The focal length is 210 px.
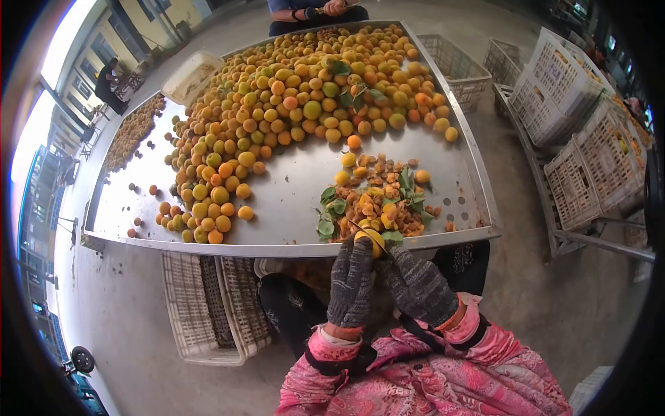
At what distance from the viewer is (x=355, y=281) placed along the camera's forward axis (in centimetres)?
24.2

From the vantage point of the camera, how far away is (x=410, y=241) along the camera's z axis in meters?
0.39

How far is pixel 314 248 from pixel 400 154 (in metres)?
0.33

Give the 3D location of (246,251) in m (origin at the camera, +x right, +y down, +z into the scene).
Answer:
(-0.198, 0.117, 0.425)

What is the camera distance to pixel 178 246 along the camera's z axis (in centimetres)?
44.9

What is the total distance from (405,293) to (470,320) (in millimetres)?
113

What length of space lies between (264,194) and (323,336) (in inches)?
15.26

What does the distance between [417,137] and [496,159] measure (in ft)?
2.10

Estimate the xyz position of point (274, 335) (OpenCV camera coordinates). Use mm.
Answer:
(-268, 588, 745)

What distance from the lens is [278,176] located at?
0.55 metres

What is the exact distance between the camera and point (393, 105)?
0.53 m

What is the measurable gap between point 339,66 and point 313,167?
295 millimetres

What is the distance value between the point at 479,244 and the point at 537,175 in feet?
2.11

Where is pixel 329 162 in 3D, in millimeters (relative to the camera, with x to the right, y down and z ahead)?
(-19, -90, 537)

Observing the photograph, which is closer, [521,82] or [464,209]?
[464,209]

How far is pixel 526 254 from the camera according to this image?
2.092ft

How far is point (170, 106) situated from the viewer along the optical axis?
0.88 metres

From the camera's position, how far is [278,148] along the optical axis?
57.5 centimetres

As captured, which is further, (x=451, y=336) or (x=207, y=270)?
(x=207, y=270)

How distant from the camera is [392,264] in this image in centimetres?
25.7

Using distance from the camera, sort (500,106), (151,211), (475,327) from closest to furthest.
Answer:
(475,327), (151,211), (500,106)

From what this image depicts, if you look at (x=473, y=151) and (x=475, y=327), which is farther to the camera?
(x=473, y=151)

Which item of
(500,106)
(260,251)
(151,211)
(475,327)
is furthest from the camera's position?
(500,106)
